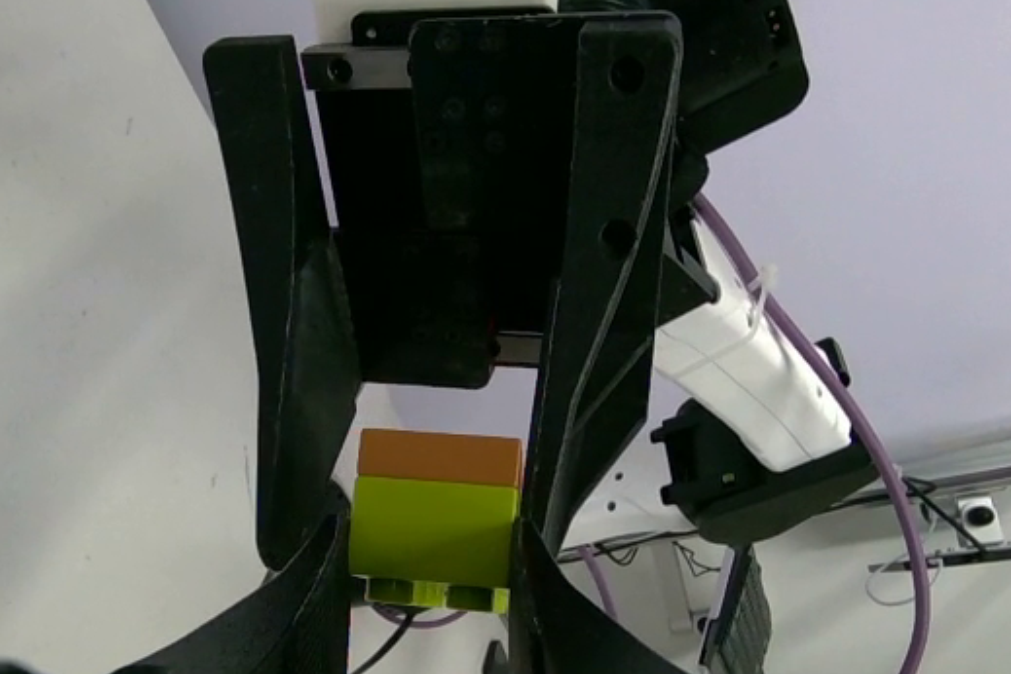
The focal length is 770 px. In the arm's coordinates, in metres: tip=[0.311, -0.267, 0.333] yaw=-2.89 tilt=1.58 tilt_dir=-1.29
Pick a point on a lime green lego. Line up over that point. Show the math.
Lime green lego: pixel (435, 532)
Where the gripper would land: (434, 529)
Gap right in the image ≈ -0.007 m
Gap up in the image ≈ -0.007 m
Image right, in the arm's axes = (cos(yaw), sin(yaw)) = (cos(-2.89), sin(-2.89)) = (-0.969, -0.249)
Image up, in the arm's axes = (-sin(yaw), cos(yaw)) = (0.249, -0.969)
Move = gap right × image right + gap up × image up = -0.007 × (-0.969, -0.249) + (-0.007) × (0.249, -0.969) = (0.005, 0.009) m
New position = tip + move = (0.311, -0.267) + (0.005, 0.009) = (0.316, -0.258) m
Length of the move = √(0.005² + 0.009²) = 0.010 m
Lined up already (within 0.02 m)? 0.010 < 0.02, so yes
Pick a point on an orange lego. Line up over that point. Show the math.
Orange lego: pixel (439, 454)
Where the gripper would land: (434, 529)
Gap right in the image ≈ -0.012 m
Gap up in the image ≈ 0.007 m
Image right, in the arm's axes = (cos(yaw), sin(yaw)) = (cos(-2.89), sin(-2.89)) = (-0.969, -0.249)
Image up, in the arm's axes = (-sin(yaw), cos(yaw)) = (0.249, -0.969)
Move = gap right × image right + gap up × image up = -0.012 × (-0.969, -0.249) + 0.007 × (0.249, -0.969) = (0.013, -0.004) m
New position = tip + move = (0.311, -0.267) + (0.013, -0.004) = (0.324, -0.271) m
Length of the move = √(0.013² + (-0.004)²) = 0.014 m
Lined up already (within 0.02 m)? 0.014 < 0.02, so yes
